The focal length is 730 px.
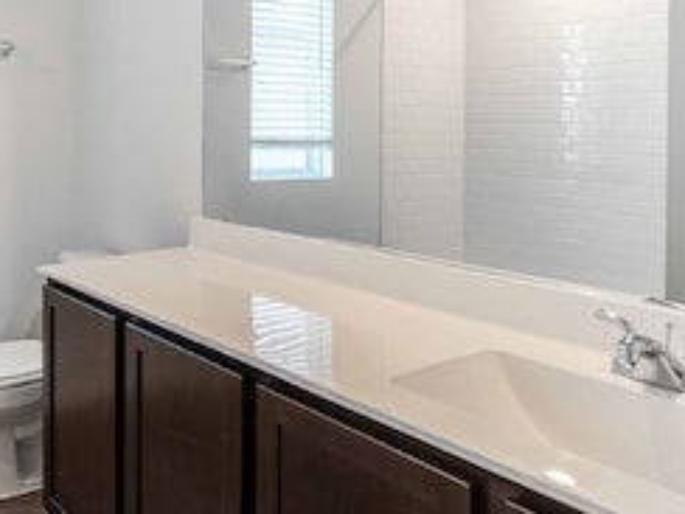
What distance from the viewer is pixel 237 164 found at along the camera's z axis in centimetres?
238

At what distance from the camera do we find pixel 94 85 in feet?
9.48

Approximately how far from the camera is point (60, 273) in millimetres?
2026

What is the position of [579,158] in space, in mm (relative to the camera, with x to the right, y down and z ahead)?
(494, -230, 1775)

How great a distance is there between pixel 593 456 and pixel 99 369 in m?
1.12

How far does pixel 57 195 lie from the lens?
3003mm

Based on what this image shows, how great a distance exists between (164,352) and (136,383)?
16 cm

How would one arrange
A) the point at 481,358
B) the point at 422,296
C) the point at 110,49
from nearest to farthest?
the point at 481,358
the point at 422,296
the point at 110,49

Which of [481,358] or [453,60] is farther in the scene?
[453,60]

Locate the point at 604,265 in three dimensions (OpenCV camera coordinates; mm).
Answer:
(503, 2, 1687)

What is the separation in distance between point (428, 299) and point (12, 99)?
194cm

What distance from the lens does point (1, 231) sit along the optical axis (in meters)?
2.84

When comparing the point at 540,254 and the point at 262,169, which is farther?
the point at 262,169

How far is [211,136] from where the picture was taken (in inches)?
94.7

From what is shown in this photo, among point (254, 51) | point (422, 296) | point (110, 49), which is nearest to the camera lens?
point (422, 296)

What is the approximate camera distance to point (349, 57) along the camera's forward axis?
2.13 metres

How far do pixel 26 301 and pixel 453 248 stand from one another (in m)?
1.94

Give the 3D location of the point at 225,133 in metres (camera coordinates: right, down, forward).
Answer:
(-0.39, -0.41, 2.38)

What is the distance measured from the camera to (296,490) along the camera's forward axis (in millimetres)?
1403

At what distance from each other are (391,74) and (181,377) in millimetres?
1028

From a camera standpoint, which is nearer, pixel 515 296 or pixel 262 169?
pixel 515 296

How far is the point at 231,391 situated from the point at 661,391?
2.39ft

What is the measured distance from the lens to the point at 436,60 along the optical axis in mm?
1986
